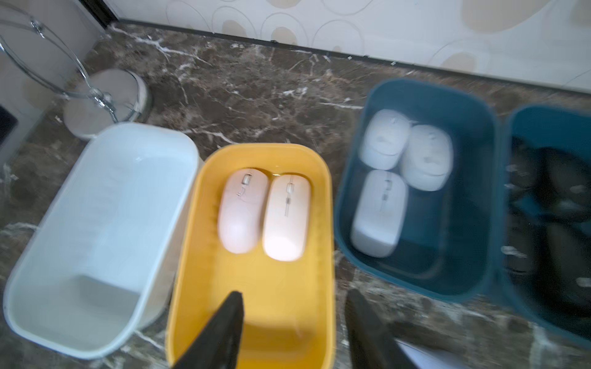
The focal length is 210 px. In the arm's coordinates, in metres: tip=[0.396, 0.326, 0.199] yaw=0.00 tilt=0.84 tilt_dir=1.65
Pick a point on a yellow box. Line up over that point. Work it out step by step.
Yellow box: pixel (288, 291)
Spot straight below the gripper: (308, 281)
Error right in the picture ~ -0.026 m
Error up in the picture ~ -0.012 m
Picture right, in the arm's axes = (cos(yaw), sin(yaw)) = (cos(0.00), sin(0.00)) = (1.000, 0.000)
Picture up, in the arm's axes = (-sin(yaw), cos(yaw)) = (0.000, 1.000)
Move = error right * picture right + error up * picture up = -0.026 * (1.000, 0.000) + (-0.012) * (0.000, 1.000) = (-0.026, -0.012) m
Target = tip + move = (0.396, 0.326) + (-0.026, -0.012) = (0.370, 0.314) m
Distance to move = sqrt((-0.026)**2 + (-0.012)**2) = 0.029 m
Lined up already (within 0.02 m)? 0.029 >= 0.02, so no
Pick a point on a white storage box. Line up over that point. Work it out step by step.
White storage box: pixel (89, 286)
Spot straight below the gripper: (308, 281)
Error right in the picture ~ -0.302 m
Error up in the picture ~ -0.009 m
Picture right, in the arm's axes = (cos(yaw), sin(yaw)) = (cos(0.00), sin(0.00)) = (1.000, 0.000)
Picture up, in the arm's axes = (-sin(yaw), cos(yaw)) = (0.000, 1.000)
Move = error right * picture right + error up * picture up = -0.302 * (1.000, 0.000) + (-0.009) * (0.000, 1.000) = (-0.302, -0.009) m
Target = tip + move = (0.396, 0.326) + (-0.302, -0.009) = (0.094, 0.317) m
Distance to move = sqrt((-0.302)**2 + (-0.009)**2) = 0.302 m
Lined up already (within 0.02 m)? 0.302 >= 0.02, so no
